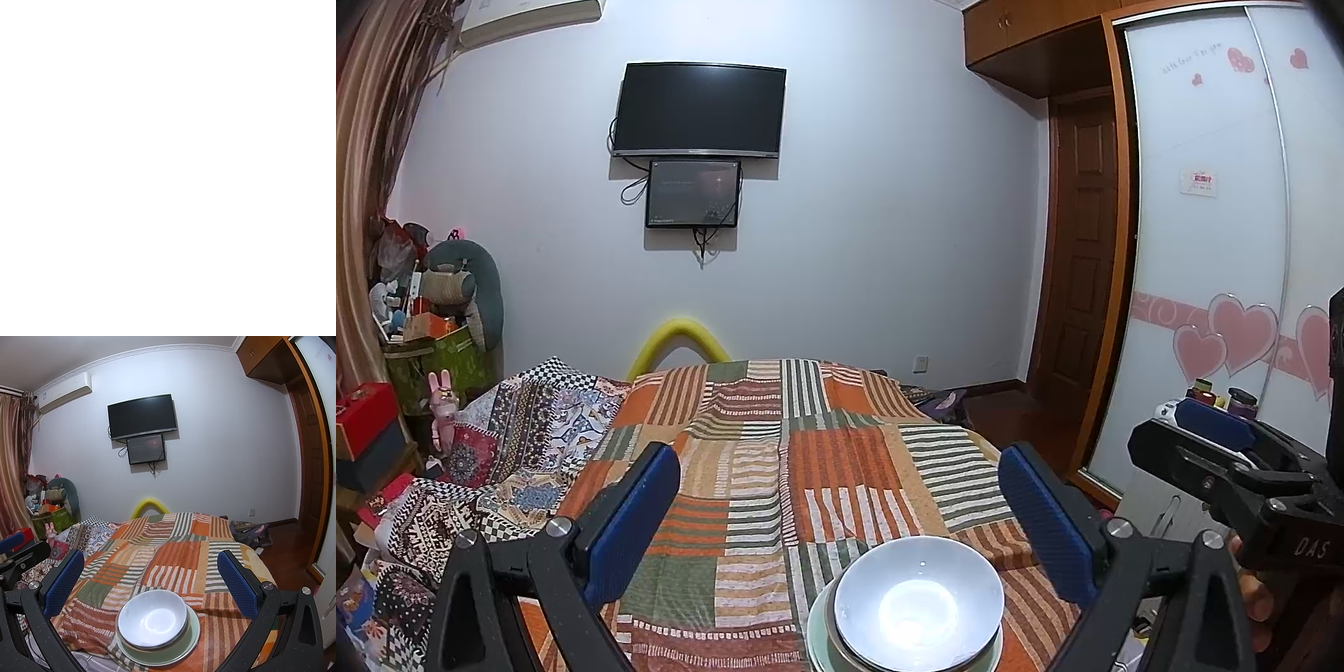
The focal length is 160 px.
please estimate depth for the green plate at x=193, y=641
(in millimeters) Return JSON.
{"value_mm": 236}
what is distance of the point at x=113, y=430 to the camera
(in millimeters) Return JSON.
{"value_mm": 1522}
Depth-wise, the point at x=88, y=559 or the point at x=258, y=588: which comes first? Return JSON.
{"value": "point at x=258, y=588"}
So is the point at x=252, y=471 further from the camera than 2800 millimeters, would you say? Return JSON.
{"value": false}
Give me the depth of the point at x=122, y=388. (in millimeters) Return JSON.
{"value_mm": 1457}
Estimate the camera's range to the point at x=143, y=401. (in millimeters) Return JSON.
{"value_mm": 1444}
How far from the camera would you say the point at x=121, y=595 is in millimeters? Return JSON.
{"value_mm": 404}
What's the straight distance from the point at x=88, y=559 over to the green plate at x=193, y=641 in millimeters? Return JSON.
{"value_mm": 666}
